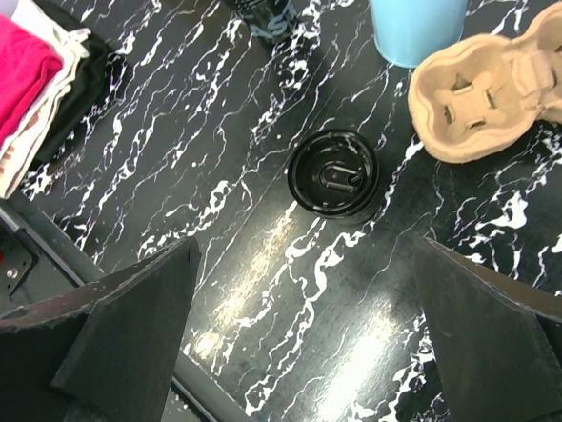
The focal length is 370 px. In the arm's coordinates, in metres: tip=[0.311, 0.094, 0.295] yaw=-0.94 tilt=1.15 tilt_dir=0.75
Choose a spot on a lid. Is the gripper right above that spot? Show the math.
Lid: at (333, 170)
Spot straight below the gripper: (372, 279)
Offset right in the image ≈ -0.026 m
Offset up in the image ≈ 0.105 m
Image right, in the arm's axes = (cos(yaw), sin(yaw)) = (cos(-0.94), sin(-0.94)) = (0.590, -0.808)
Image up, in the arm's axes = (-sin(yaw), cos(yaw)) = (0.808, 0.590)
Move = offset right × image right + offset up × image up = -0.026 × (0.590, -0.808) + 0.105 × (0.808, 0.590) = (0.070, 0.083) m
Goal = tip + move = (0.311, 0.094) + (0.070, 0.083) = (0.381, 0.177) m
Length of the move = √(0.070² + 0.083²) = 0.109 m
Lined up (within 0.02 m)? 0.109 ≥ 0.02, so no
